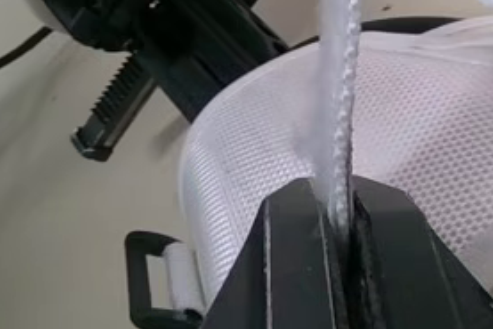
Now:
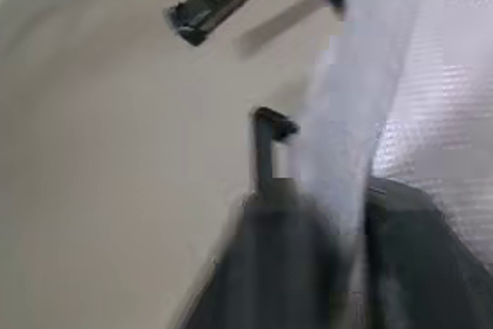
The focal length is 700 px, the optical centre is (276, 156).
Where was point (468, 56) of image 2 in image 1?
[263, 152]
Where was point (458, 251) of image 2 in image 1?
on the gripper
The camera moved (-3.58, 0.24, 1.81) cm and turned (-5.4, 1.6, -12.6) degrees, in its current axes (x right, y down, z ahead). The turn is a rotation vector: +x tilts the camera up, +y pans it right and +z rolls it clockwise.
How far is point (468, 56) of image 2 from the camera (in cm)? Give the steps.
Match in image 1: (263, 152)
Lens distortion: small
Without the rotation = (263, 152) rotated by (5.4, -1.6, 12.6) degrees = (252, 81)
Disparity in x = 252 - 468 = -216 px
Pixels from centre = 252 - 276 = -24 px
Depth = (focal length * move right - pixels from centre * move ahead) / disparity = (700 * (-3.58) - (-24) * 1.81) / (-216) = (-2506 - (-43.44)) / (-216) = -2462.56 / (-216) = 11.4 cm
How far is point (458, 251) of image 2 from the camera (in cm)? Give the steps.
Match in image 1: it moves with the camera, so can't triangulate
Estimated depth ≈ 7.4 cm
